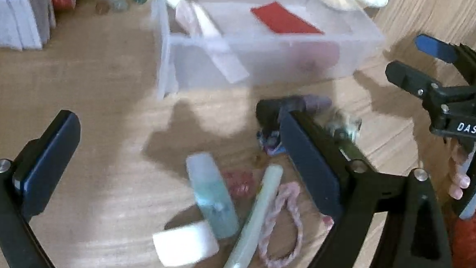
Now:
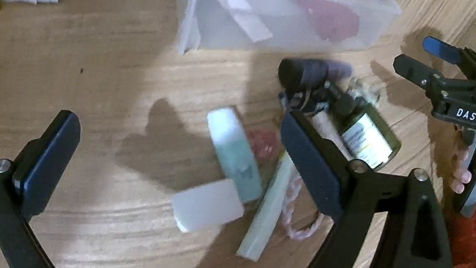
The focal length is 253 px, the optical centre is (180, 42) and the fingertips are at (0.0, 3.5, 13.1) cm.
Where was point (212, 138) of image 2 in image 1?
[191, 180]
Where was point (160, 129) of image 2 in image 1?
[143, 172]
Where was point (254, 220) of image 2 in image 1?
[232, 252]
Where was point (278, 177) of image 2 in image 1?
[254, 212]
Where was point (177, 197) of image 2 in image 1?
[156, 238]
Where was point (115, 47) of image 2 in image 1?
[98, 93]
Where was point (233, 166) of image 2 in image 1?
[210, 205]
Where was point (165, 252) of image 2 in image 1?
out of view
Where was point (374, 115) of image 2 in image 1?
[353, 146]
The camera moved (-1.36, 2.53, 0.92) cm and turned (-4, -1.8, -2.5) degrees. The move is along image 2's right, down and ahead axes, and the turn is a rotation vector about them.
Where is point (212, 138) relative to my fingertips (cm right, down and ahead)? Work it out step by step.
Same point in image 1: (191, 180)
Lens distortion: too large to triangulate
Estimated depth: about 16.9 cm
Right of the camera: about 2.3 cm
Down from the camera: about 6.8 cm
Offset = (right, down, depth) - fingertips = (2.3, 6.8, 16.9) - (0.0, 3.5, 13.1) = (2.3, 3.3, 3.8) cm
Between the fingers? no
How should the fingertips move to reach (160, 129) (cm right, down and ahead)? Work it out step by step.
Same point in image 1: (143, 172)
Lens distortion: too large to triangulate
Estimated depth: about 17.6 cm
Right of the camera: about -1.5 cm
Down from the camera: about 6.3 cm
Offset = (right, down, depth) - fingertips = (-1.5, 6.3, 17.6) - (0.0, 3.5, 13.1) = (-1.5, 2.8, 4.5) cm
Between the fingers? no
